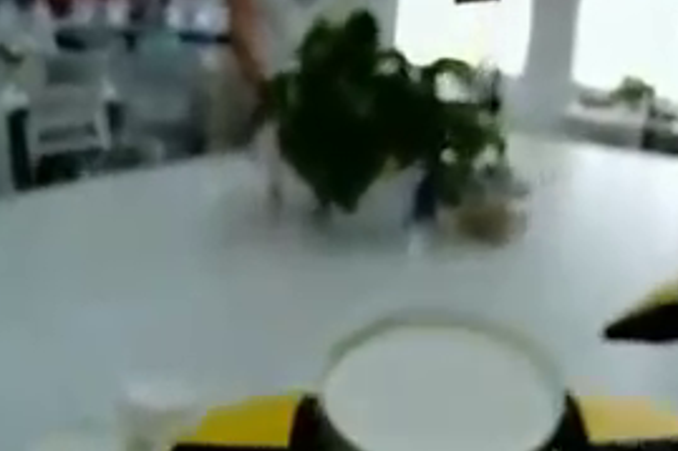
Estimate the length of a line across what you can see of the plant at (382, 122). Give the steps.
Actual size ≈ 34.0 cm
Opposite edges: (303, 43), (458, 198)
Size in the image = sqrt((458 - 303)^2 + (198 - 43)^2) = 219 px
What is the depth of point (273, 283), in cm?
61.5
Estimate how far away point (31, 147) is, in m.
2.207
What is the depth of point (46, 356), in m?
0.387
